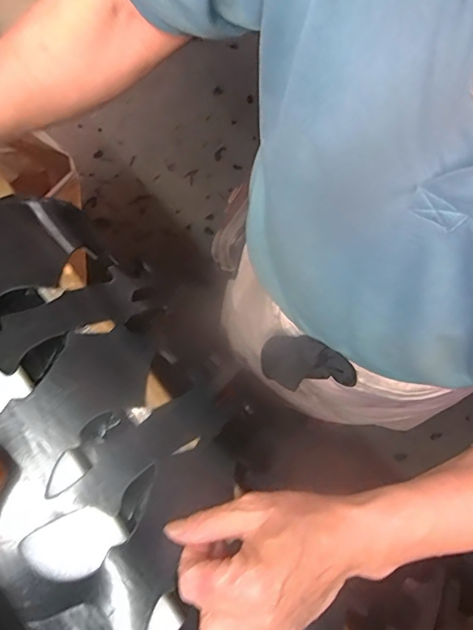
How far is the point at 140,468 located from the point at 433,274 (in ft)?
0.815

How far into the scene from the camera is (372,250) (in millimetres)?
288

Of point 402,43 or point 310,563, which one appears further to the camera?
point 310,563

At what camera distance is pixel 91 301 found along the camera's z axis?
0.407m

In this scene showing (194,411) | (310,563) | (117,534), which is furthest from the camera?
(194,411)

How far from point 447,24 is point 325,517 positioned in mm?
283

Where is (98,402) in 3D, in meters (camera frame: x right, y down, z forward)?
(-0.110, 0.070, 0.370)

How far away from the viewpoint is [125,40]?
1.208 ft

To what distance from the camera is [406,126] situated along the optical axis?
21.8cm

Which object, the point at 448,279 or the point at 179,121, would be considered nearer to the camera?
the point at 448,279

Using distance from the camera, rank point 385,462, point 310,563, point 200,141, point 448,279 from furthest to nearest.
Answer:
1. point 200,141
2. point 385,462
3. point 310,563
4. point 448,279

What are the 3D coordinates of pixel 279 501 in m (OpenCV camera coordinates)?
(0.030, 0.131, 0.326)

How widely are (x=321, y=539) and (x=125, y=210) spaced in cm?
128.9

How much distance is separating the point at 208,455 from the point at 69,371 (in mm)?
130

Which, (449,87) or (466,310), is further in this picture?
(466,310)

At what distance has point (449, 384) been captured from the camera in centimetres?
38.7

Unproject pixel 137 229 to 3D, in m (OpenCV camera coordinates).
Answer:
(-0.301, -0.259, 1.413)

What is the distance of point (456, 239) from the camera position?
23.9 centimetres

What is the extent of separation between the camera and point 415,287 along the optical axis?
11.40 inches

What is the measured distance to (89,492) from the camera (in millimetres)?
345

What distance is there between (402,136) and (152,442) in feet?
0.894

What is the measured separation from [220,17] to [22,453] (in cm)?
34.8

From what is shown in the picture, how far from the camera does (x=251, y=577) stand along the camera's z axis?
0.287 m
